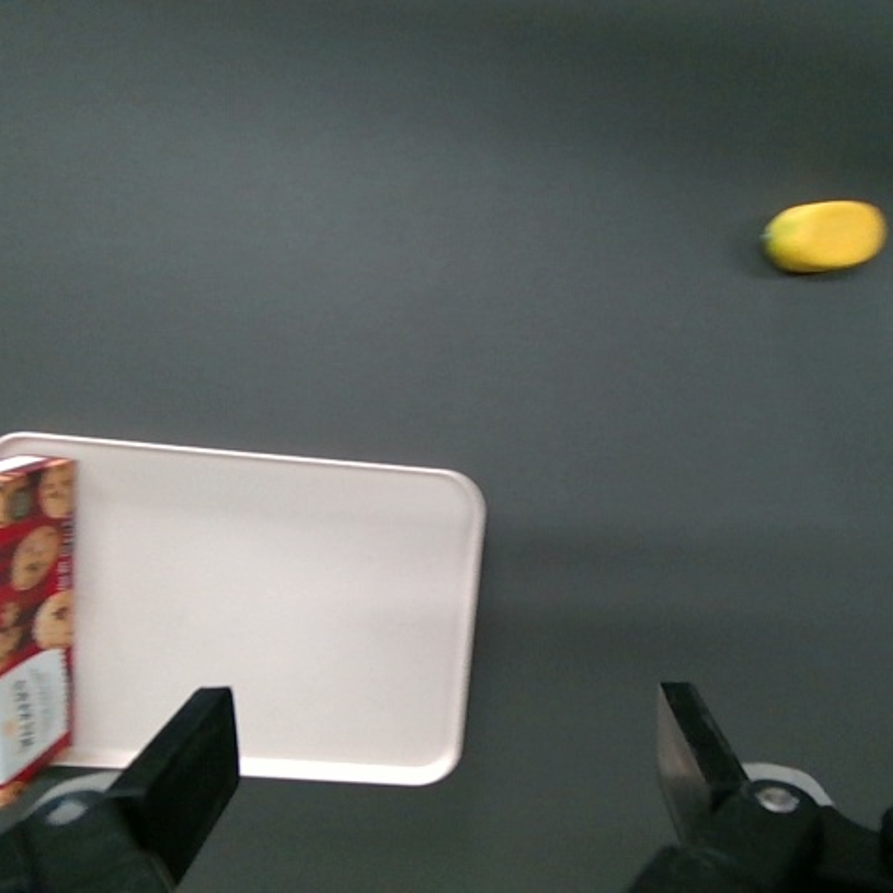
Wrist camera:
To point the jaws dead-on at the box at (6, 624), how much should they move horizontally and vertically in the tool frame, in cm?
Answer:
Move 31.1 cm to the left and 11.0 cm down.
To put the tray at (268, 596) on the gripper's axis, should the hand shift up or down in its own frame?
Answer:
Move the gripper down.
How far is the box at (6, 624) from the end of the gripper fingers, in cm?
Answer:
approx 44.7 cm
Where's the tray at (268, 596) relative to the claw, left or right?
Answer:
Confirmed: left.
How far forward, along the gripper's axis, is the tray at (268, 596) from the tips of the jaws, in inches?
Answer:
That'd be 14.9 in.
